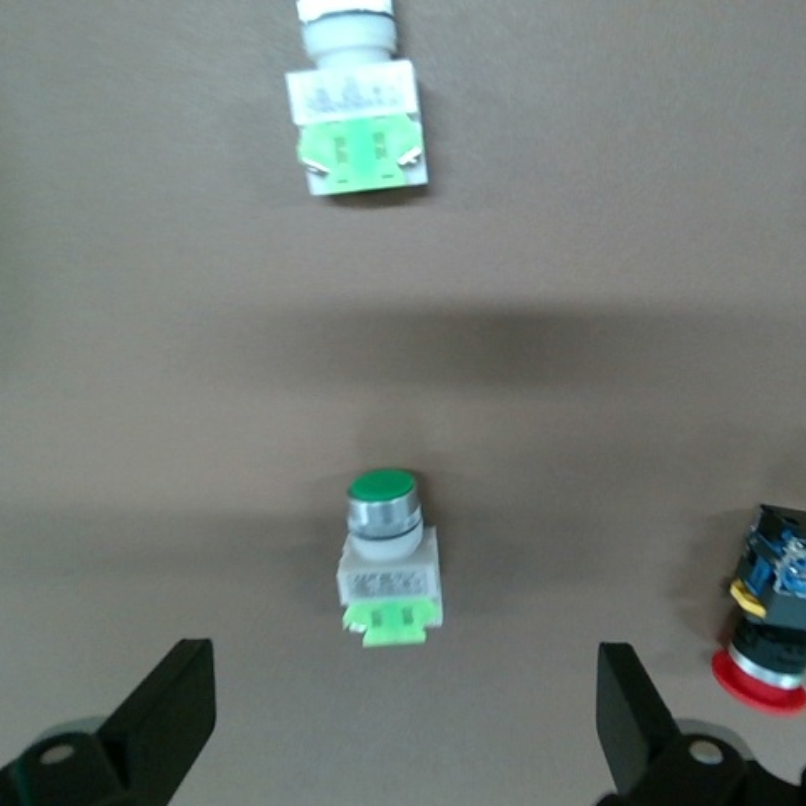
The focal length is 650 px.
Question: What is the lateral distance, with direction, from the gripper tips to the green button at x=382, y=486?
Answer: Roughly 1.5 cm left for the green button at x=382, y=486.

Question: distance from camera to the green button at x=382, y=486?
Answer: 24.4 cm from the camera.

Question: What is the vertical displacement of the green button at x=382, y=486 from the gripper axis in the gripper frame?
Answer: Move 2.7 cm up.

